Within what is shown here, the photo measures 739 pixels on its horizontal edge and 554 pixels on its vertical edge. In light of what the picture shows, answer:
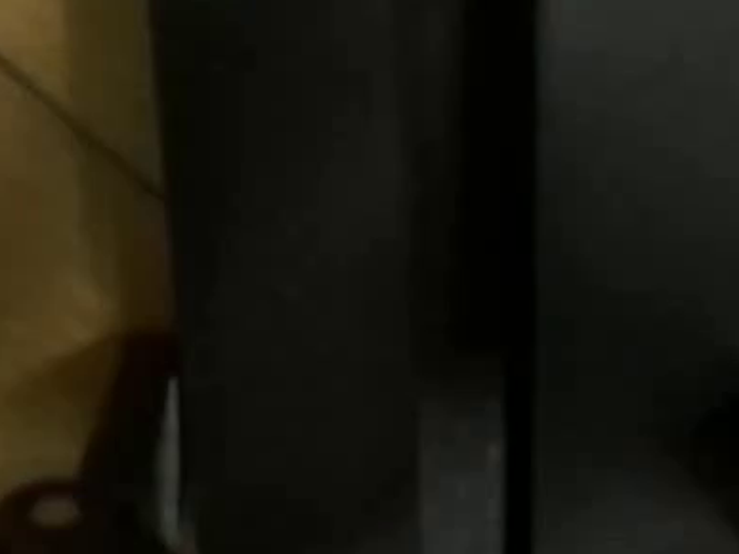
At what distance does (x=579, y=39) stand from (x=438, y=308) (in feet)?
0.109

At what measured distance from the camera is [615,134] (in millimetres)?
138

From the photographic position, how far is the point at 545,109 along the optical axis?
136 millimetres

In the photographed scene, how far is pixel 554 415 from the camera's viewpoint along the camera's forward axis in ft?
0.491

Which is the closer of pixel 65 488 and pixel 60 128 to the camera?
pixel 65 488

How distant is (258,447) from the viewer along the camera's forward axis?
0.145m

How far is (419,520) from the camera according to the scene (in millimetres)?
151

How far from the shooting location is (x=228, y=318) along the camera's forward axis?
14.0cm

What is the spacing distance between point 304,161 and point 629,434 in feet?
0.154

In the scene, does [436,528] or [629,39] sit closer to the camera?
[629,39]

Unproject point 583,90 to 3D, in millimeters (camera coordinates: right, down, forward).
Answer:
(20, -18, 136)

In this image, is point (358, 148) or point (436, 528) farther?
point (436, 528)

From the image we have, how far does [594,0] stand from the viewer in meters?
0.132

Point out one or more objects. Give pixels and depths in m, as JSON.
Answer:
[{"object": "black bar", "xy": [289, 153], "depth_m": 0.134}]

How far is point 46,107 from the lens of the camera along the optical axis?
0.145 m

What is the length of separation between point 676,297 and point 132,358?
5.7cm

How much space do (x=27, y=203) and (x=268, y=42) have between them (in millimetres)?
36

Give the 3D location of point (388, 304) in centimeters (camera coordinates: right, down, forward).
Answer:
(0.2, 0.3, 14.1)
